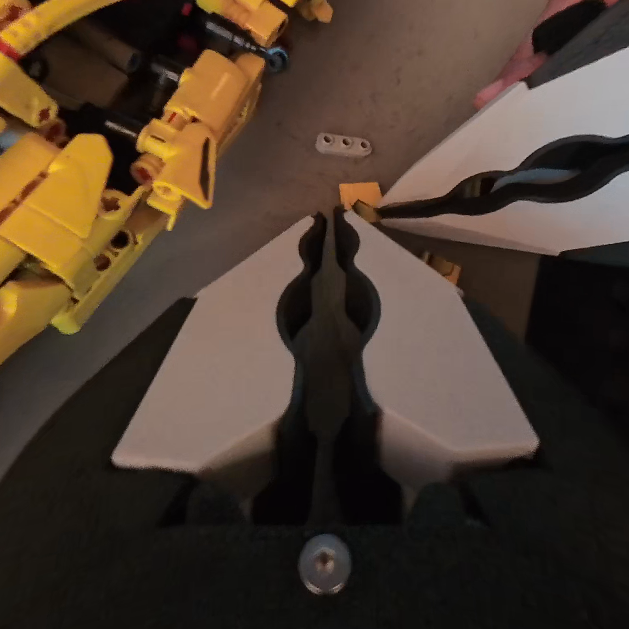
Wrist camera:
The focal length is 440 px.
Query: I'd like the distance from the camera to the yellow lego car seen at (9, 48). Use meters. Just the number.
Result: 0.078
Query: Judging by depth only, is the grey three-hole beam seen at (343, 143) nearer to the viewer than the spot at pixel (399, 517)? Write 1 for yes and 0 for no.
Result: 0
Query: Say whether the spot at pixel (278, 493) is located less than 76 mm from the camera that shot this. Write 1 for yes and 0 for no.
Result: 0
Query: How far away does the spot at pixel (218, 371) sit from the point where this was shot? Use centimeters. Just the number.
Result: 8.1
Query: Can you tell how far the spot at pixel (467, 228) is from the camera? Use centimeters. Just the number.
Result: 15.1
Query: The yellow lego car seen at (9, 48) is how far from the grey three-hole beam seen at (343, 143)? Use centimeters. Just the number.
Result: 12.1
